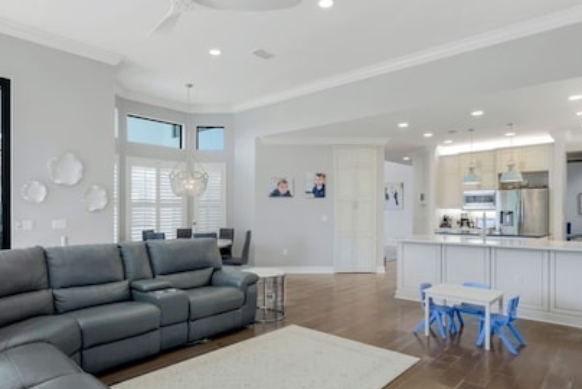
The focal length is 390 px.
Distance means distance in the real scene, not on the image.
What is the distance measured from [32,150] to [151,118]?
10.7 feet

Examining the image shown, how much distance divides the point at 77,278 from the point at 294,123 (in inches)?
188

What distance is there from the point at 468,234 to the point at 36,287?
8.23 metres

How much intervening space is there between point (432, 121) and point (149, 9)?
14.8ft

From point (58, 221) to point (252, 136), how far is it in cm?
417

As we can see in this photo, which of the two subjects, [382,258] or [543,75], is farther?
[382,258]

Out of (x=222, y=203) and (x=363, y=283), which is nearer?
(x=363, y=283)

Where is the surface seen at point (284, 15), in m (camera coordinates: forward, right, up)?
(4.43, -0.08, 1.95)

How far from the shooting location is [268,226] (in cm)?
815

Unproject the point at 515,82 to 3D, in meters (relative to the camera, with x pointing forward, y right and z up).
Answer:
(4.77, 2.63, 1.29)

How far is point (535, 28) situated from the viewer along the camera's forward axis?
4.63 m

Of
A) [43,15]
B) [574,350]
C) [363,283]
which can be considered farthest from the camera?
[363,283]

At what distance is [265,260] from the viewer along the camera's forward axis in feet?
26.7

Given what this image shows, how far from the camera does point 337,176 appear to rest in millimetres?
8256

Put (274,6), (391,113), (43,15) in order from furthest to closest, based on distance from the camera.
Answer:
1. (391,113)
2. (43,15)
3. (274,6)

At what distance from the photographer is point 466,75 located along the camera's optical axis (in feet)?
16.8

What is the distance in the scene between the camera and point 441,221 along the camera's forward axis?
966cm

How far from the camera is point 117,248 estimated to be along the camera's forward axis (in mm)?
3907

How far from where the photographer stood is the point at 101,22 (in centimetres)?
466

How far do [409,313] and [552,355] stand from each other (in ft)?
5.44

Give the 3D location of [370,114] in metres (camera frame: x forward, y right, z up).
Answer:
(6.15, 1.22, 1.21)

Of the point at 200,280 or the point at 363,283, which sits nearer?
the point at 200,280

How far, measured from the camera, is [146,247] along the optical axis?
419 centimetres
